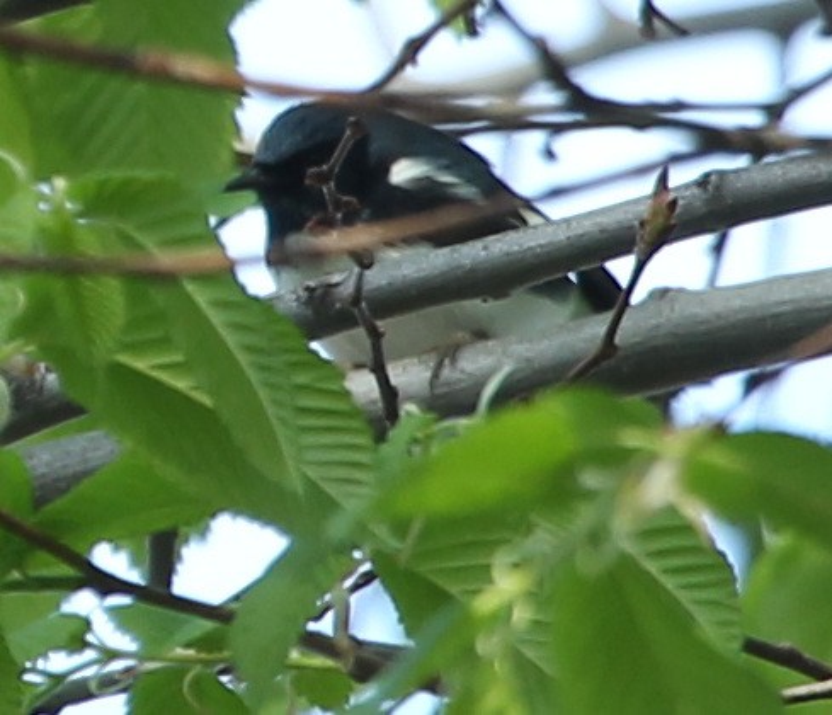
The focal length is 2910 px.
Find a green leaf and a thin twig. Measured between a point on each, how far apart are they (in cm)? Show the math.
Green leaf: at (244, 353), depth ≈ 71.1 cm
Thin twig: at (643, 256), depth ≈ 76.6 cm
Gap across the image ≈ 10.5 cm
Depth gap = 76.6 - 71.1 = 5.5 cm
Distance = √(gap across the image² + depth gap²) = √(10.5² + 5.5²) = 11.9 cm
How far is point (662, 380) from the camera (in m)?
0.96
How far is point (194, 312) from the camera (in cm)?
70.8
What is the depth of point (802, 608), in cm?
74.5
